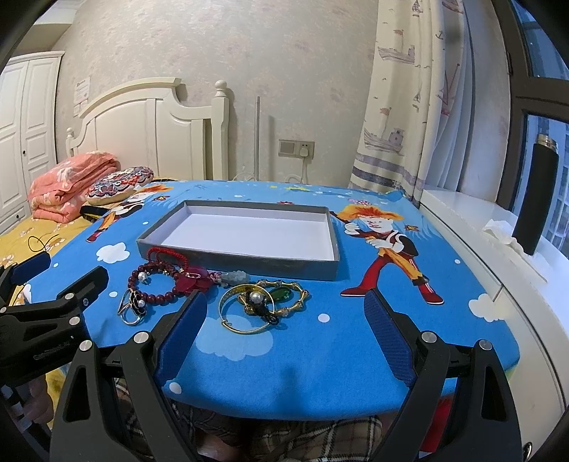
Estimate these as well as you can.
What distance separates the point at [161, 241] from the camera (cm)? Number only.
33.0

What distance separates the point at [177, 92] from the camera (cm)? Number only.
92.0

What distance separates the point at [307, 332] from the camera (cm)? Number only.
20.6

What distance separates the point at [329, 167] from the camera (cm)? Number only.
106.4

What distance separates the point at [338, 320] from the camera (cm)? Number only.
22.0

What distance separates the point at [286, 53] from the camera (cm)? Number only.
79.8

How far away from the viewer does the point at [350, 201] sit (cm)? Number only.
54.2

